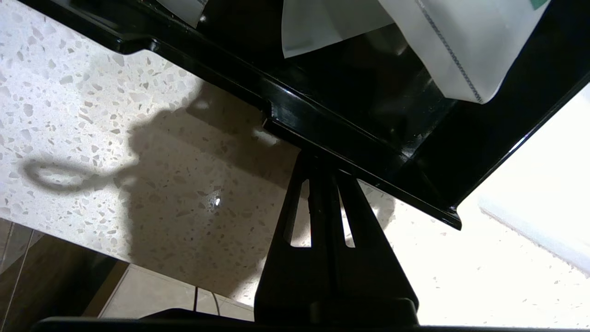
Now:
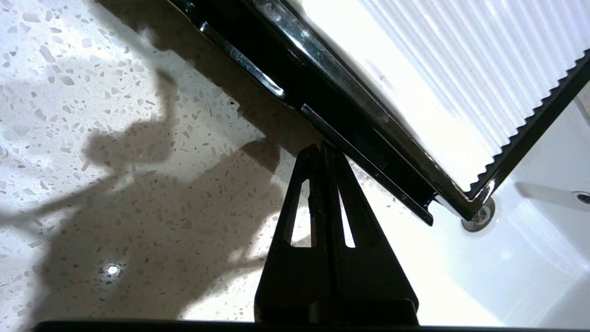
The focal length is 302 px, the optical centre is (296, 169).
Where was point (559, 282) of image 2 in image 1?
out of view
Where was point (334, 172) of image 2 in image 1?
on the gripper
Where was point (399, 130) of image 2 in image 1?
moved
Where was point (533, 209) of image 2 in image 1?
out of view
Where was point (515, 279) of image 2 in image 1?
out of view
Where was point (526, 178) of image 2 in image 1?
out of view
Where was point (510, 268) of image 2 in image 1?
out of view
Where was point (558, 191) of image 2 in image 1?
out of view
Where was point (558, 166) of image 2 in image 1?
out of view
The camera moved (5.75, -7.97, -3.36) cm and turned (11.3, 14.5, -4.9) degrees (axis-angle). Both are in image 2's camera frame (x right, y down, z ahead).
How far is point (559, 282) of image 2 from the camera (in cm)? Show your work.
Same point in image 1: out of view, so can't triangulate
Depth by eye: about 47.7 cm
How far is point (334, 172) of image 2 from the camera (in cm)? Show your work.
Same point in image 1: it moves with the camera, so can't triangulate
Depth by eye: about 11.5 cm
